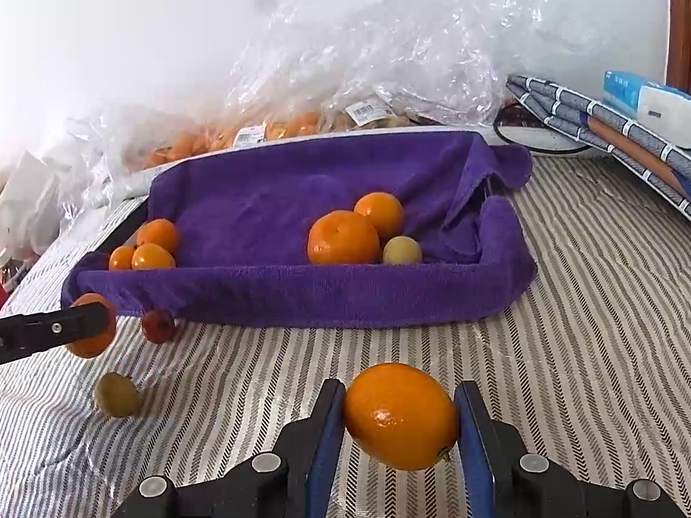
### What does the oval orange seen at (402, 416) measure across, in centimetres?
About 3.6 centimetres, judging by the image.

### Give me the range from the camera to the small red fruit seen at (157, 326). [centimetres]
It's 20.8 centimetres away.

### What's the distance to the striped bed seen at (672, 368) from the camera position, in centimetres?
Roughly 16.4 centimetres from the viewpoint.

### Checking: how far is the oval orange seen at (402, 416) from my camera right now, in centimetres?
It's about 10.2 centimetres away.

